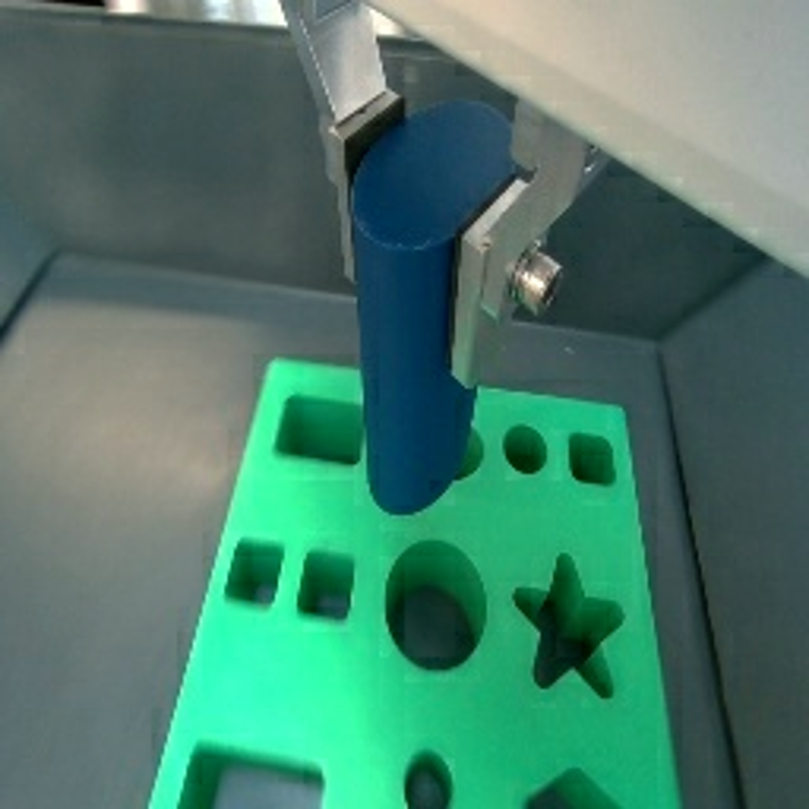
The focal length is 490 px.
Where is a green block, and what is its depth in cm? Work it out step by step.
Pixel: (317, 668)
Edges: (210, 584), (646, 584)
Size in the image = 646 - 210 = 436 px
Real size: about 23.1 cm
Depth = focal length * real size / size in the image = 490 * 23.1 / 436 = 26.0 cm
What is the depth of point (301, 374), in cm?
32.4
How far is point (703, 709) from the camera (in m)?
0.28
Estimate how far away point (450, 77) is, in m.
0.34
